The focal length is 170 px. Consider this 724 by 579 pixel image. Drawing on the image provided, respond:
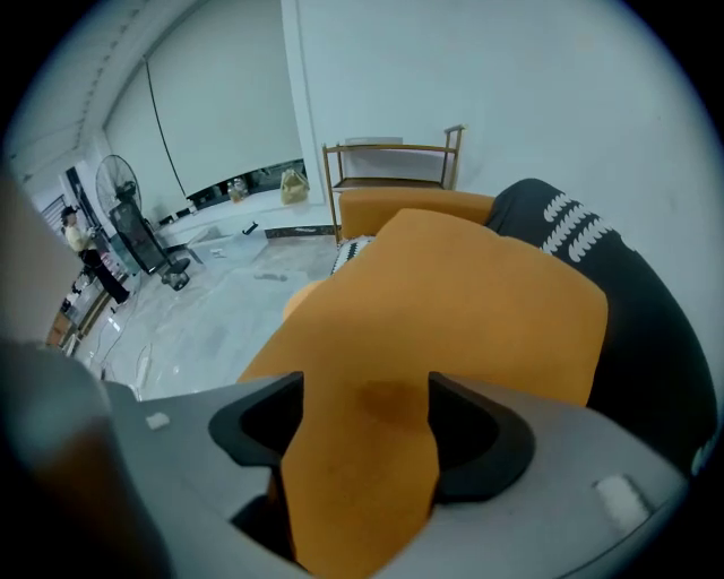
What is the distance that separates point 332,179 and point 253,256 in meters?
0.875

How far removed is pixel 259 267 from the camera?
1209mm

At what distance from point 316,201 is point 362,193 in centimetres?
83.0

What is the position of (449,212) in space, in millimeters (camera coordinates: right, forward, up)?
(303, 500, 254)

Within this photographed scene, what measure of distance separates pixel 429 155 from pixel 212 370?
1.604 meters

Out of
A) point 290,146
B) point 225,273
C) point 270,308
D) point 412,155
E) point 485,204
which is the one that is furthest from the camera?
point 225,273

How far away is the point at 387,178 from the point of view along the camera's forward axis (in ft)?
3.343

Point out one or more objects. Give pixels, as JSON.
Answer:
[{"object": "orange pillow", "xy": [453, 304]}]

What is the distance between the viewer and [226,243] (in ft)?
3.515

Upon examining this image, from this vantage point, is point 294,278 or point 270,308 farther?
point 270,308

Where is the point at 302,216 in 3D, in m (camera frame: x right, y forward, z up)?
(-0.457, 1.324, 0.598)

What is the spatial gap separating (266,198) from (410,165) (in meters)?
1.217

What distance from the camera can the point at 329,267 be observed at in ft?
3.664

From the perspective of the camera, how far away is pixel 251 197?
141.5cm

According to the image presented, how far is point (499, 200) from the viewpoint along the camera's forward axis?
1.429 feet

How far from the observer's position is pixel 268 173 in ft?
4.794

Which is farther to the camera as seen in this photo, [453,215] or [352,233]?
[352,233]

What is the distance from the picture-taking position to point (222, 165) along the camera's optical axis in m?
1.152
